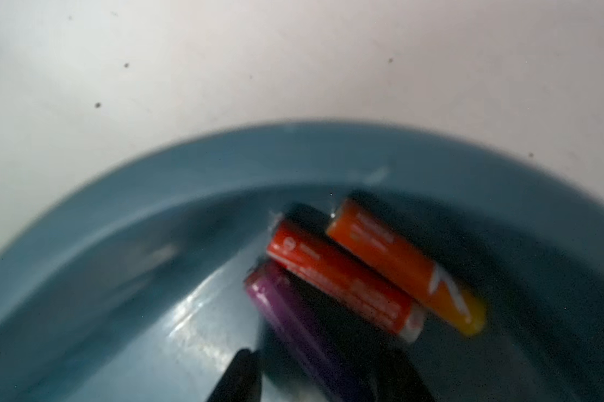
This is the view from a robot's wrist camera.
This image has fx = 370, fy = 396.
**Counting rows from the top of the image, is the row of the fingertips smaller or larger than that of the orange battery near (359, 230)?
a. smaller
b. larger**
b

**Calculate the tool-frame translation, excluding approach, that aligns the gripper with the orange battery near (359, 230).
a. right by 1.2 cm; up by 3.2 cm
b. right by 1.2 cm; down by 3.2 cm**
a

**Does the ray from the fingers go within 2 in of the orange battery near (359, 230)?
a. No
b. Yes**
b

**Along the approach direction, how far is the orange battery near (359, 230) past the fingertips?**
1.4 cm.

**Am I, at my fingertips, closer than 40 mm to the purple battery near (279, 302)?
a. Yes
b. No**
a

